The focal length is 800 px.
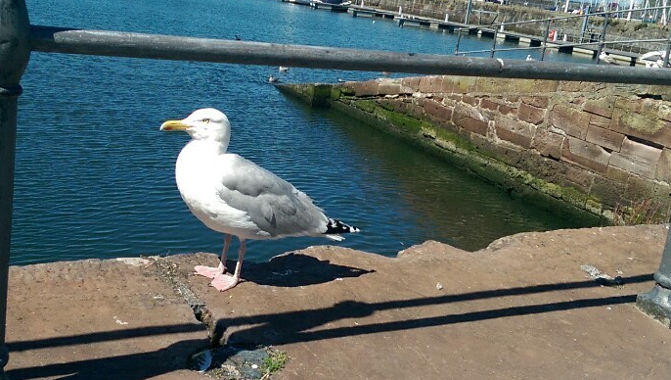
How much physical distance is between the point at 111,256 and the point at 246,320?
5.91 m

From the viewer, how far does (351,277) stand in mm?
3855

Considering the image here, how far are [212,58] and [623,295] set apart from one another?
8.58ft

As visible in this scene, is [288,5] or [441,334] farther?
[288,5]

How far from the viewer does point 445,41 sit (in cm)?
5440

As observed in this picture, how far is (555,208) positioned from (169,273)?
472 inches

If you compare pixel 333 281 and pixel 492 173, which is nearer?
pixel 333 281

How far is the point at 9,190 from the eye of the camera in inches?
86.2

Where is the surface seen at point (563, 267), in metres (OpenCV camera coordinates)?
(1.22, 0.42, 4.38)

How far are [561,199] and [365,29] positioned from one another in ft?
149

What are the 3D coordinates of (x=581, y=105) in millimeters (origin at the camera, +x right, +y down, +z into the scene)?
(4288, -1476, 14352)

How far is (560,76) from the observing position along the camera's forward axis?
10.3 feet

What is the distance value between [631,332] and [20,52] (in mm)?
2863

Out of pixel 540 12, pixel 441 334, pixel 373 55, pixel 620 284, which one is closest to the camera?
pixel 373 55

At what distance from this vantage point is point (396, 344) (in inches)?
125

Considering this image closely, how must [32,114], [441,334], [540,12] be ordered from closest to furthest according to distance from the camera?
[441,334] → [32,114] → [540,12]

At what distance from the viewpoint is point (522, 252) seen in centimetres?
453

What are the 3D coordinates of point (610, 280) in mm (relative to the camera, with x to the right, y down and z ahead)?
(1437, 475, 4285)

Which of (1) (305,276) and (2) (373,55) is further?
(1) (305,276)

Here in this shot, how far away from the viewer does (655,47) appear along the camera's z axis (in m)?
43.7

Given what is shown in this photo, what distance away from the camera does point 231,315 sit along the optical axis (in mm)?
3194

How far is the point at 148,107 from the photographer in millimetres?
16222

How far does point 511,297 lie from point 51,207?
7.26 metres
